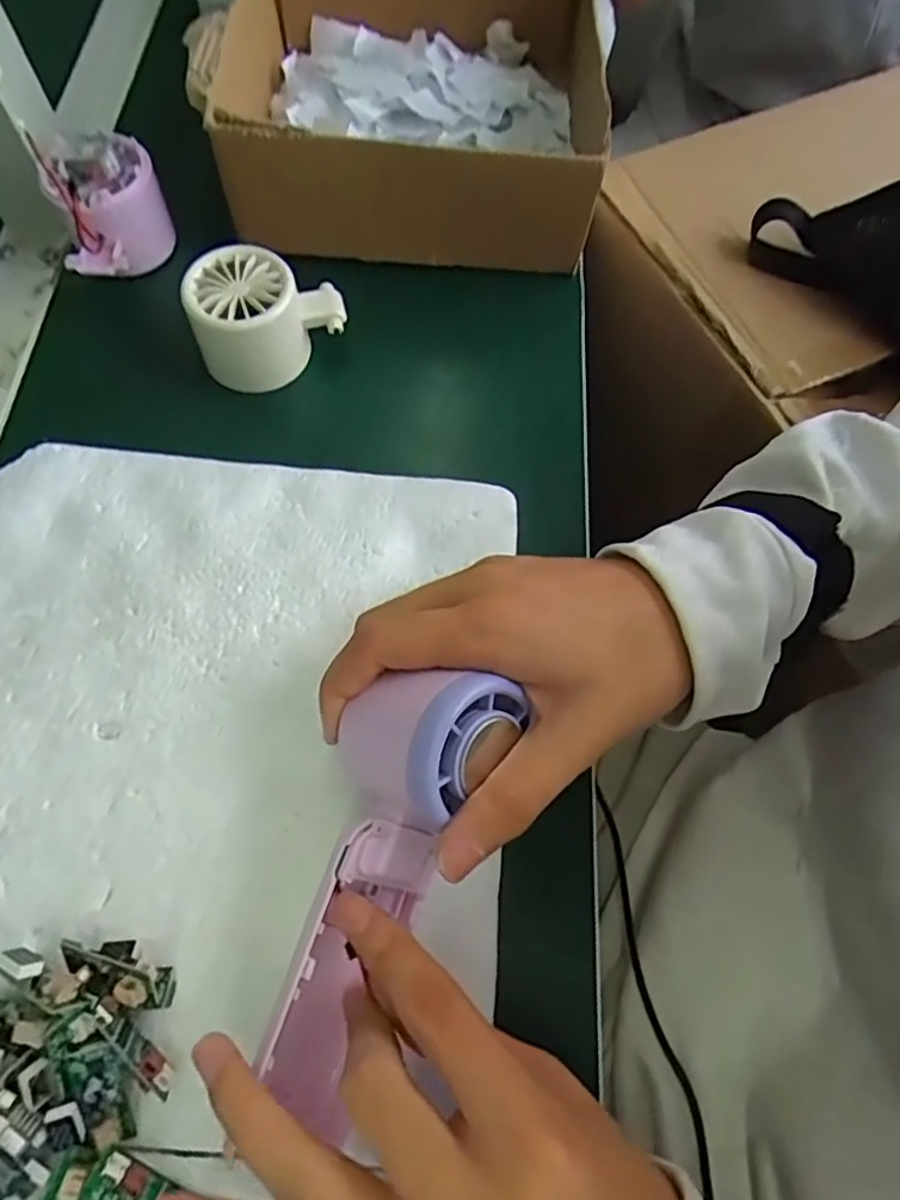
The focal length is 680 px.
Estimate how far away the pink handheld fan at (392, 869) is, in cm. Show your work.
Endpoints: (470, 670), (305, 1127)
Actual span ≈ 16.5 cm
Span in the image = sqrt((470 - 305)^2 + (1127 - 670)^2) = 486 px
Distance from the camera = focal length * actual span / span in the image = 680 * 16.5 / 486 = 23.1 cm
